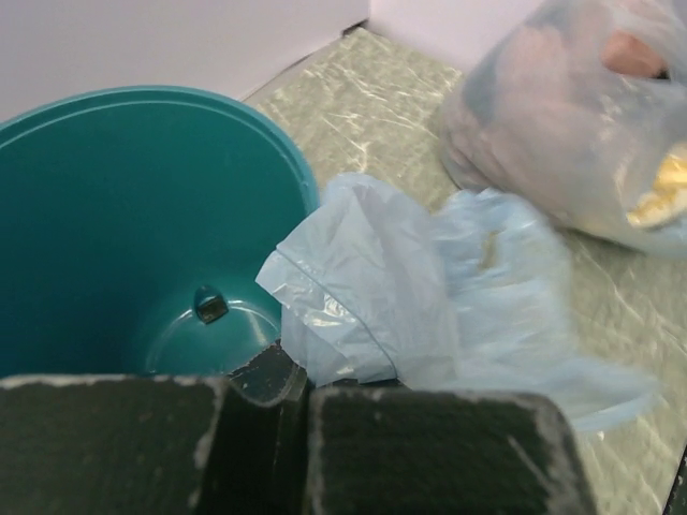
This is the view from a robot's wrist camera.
camera range to pixel x=598, y=217 ... 426 millimeters.
shallower of pixel x=385, y=60 and pixel x=402, y=410 ... Pixel x=402, y=410.
camera range to pixel x=146, y=24 ... 519 millimeters.
pixel x=289, y=353 camera depth ... 96 millimeters.
proximity winner pixel x=276, y=18 vs pixel x=583, y=191 ... Pixel x=583, y=191.
3D dist pixel x=385, y=60 to pixel x=146, y=24 ... 399 millimeters.
line length pixel x=289, y=353 to pixel x=583, y=191 ... 411 millimeters.
